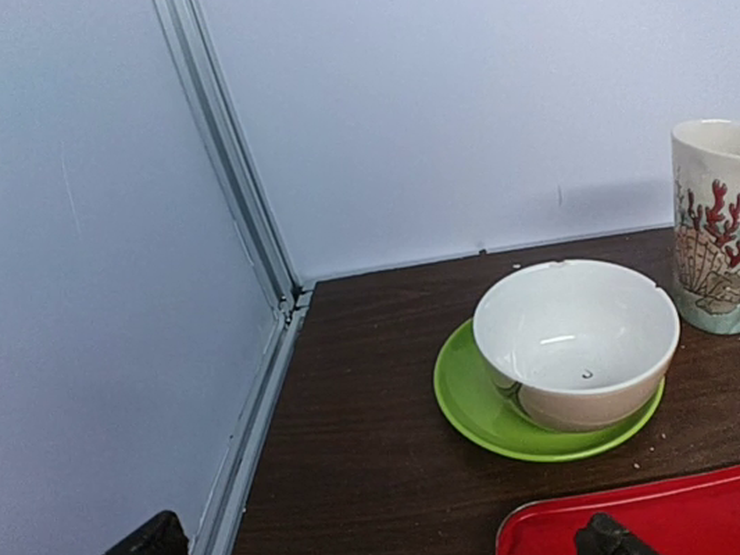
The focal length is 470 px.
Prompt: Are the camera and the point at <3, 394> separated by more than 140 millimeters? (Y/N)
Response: Y.

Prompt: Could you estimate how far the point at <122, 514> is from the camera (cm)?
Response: 22.3

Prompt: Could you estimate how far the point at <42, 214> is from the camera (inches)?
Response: 8.5

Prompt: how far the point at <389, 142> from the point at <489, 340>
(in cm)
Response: 25.2

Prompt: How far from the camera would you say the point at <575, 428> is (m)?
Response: 0.219

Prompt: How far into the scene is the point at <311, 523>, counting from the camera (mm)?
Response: 244

